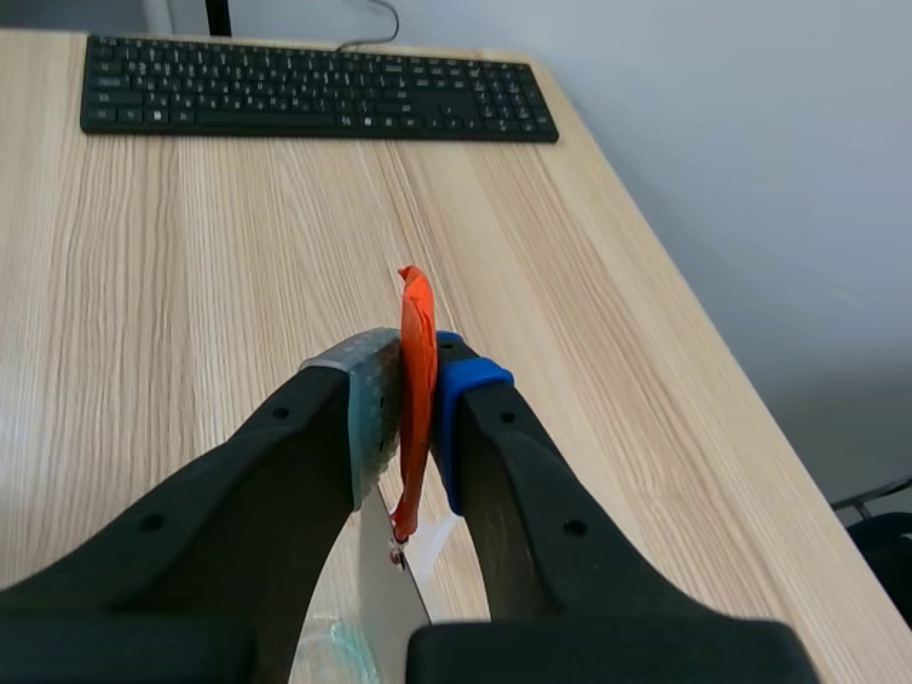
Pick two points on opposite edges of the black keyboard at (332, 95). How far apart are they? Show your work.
True span ≈ 41.2 cm
Opposite edges: (81, 84), (546, 105)
Span in the image = √((546 − 81)² + (105 − 84)²) = 465 px
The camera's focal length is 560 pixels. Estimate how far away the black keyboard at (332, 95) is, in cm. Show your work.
Distance = focal length × true span / span in the image = 560 × 41.2 / 465 = 49.6 cm
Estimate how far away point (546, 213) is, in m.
0.495
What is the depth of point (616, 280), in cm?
46.7
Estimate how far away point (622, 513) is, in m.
0.350
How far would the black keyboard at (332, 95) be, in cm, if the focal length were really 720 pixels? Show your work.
Distance = focal length × true span / span in the image = 720 × 41.2 / 465 = 63.8 cm
